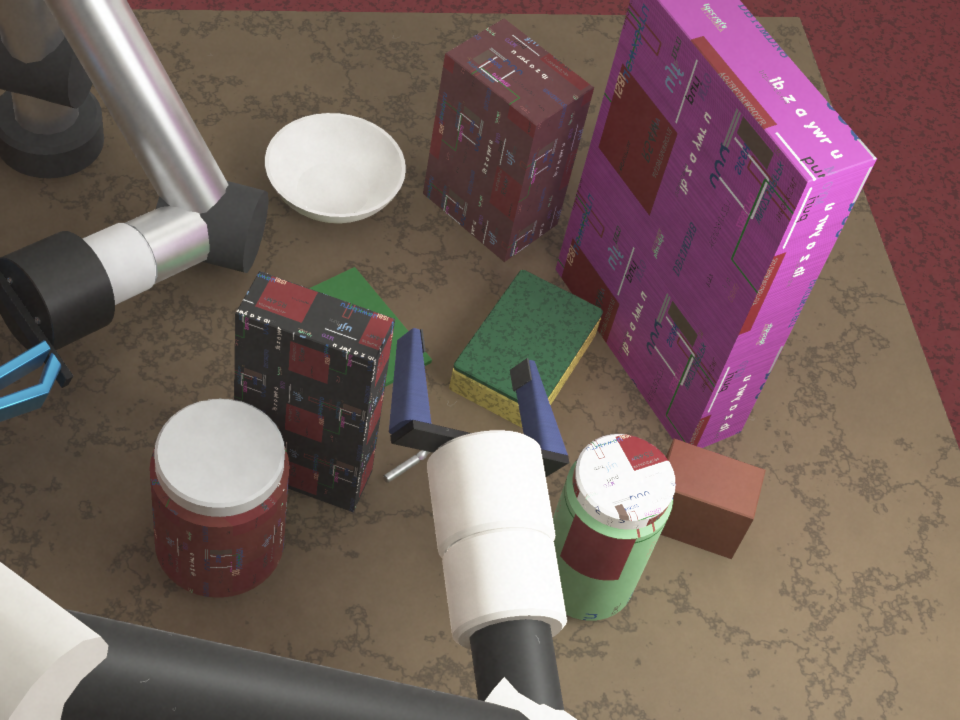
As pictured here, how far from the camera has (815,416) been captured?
119.0 cm

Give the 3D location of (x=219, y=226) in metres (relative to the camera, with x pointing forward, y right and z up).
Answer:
(1.131, -0.192, 0.098)

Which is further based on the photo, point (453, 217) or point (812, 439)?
point (453, 217)

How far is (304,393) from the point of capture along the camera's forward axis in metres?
0.988

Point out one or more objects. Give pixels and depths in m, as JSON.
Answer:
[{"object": "block", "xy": [711, 498], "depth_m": 1.061}, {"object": "box", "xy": [505, 138], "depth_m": 1.147}]

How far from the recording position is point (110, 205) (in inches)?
47.92

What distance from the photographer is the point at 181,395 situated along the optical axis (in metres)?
1.122

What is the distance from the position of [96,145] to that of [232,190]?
0.157 metres

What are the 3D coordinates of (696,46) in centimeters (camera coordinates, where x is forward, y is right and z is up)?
(96.5, 13.6, 19.7)

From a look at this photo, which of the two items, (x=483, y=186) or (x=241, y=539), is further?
(x=483, y=186)

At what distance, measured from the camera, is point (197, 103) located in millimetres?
1295

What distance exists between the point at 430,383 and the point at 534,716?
0.382 metres

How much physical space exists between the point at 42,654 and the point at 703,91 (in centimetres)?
57.7

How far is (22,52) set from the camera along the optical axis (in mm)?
1131

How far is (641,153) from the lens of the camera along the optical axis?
1.064 metres

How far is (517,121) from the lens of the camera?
112.6 centimetres

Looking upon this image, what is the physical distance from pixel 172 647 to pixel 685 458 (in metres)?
0.514

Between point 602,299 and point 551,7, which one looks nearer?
point 602,299
